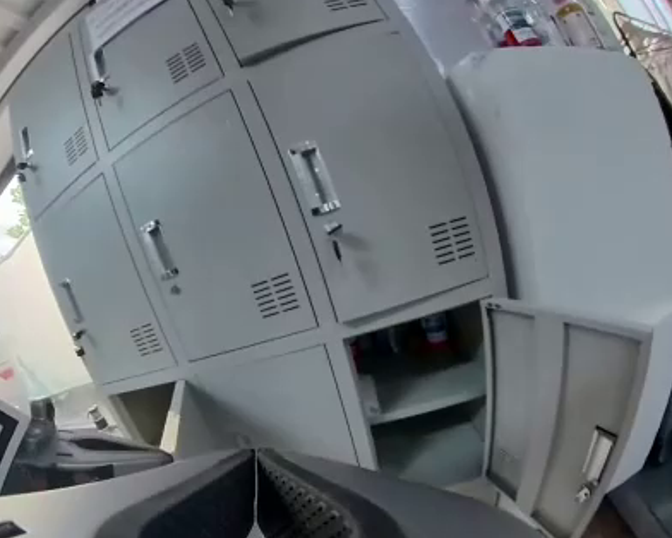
The depth of the surface at <91, 249> is 38.7 cm.
From the surface at <83, 148> to the surface at <91, 249> it is 22.1 cm.
Between the surface at <108, 345> and the surface at <144, 417>, the distance is 25.1 cm.
By my estimate, the surface at <144, 417> is 49.1 cm from the camera.
In terms of distance to the camera, between the surface at <146, 418> and the surface at <83, 148> the larger belongs to the surface at <146, 418>.
The picture puts the surface at <108, 345> at a depth of 41.0 cm.
